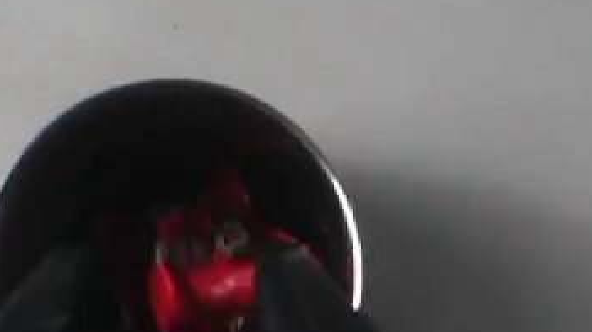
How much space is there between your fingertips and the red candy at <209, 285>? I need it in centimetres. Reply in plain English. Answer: The gap is 4.4cm.
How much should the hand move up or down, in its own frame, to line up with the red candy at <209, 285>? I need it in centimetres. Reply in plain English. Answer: It's 2.3cm down in the gripper's frame.
